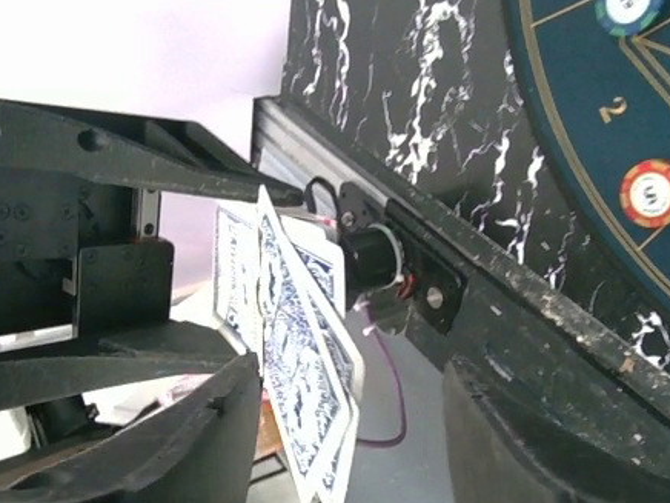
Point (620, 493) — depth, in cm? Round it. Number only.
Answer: 6
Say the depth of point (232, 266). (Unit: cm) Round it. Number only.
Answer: 25
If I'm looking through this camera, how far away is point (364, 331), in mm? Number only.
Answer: 698
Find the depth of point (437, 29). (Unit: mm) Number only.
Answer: 504
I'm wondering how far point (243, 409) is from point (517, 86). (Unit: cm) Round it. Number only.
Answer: 38
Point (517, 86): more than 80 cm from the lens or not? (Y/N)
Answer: N
